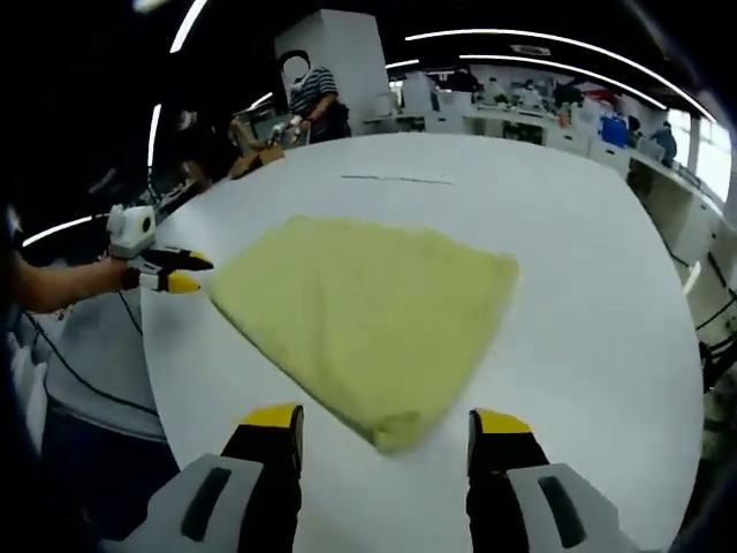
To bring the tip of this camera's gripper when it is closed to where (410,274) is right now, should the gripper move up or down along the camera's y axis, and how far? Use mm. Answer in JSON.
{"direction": "up", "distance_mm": 78}

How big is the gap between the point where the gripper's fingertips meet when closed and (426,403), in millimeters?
37

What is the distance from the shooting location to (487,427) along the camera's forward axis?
0.081m

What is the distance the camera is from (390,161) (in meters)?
0.586

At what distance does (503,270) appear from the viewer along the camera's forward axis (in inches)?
8.97

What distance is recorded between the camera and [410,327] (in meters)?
0.199

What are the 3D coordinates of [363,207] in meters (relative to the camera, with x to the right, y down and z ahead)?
(-0.031, -0.150, 0.393)

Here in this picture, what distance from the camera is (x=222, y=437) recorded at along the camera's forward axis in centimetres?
15.2

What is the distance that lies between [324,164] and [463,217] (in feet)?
2.004

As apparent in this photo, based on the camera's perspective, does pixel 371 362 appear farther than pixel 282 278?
No

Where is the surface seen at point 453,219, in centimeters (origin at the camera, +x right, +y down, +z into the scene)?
(10.0, -10.8, 32.0)

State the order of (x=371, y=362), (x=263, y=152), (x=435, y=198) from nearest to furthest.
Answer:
(x=371, y=362)
(x=435, y=198)
(x=263, y=152)

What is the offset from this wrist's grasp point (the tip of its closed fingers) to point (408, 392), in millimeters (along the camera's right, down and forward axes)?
(8, 12, 35)

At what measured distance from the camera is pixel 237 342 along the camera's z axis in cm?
22.7

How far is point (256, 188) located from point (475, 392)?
0.896 m

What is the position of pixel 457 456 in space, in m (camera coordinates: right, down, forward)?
(0.048, 0.101, 0.125)

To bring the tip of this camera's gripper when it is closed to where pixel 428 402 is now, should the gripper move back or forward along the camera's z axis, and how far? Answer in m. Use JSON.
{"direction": "forward", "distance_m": 0.026}

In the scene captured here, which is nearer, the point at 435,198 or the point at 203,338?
the point at 203,338

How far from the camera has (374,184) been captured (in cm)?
47.1

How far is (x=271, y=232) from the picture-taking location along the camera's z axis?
397mm

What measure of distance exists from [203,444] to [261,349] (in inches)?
4.53

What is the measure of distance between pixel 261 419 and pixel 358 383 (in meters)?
0.098

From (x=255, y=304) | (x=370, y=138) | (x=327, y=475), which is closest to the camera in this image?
(x=327, y=475)

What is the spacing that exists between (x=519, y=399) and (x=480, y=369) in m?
0.039

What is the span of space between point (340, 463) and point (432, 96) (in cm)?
266.7

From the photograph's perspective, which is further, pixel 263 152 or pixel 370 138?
pixel 263 152

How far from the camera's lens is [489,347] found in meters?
0.177
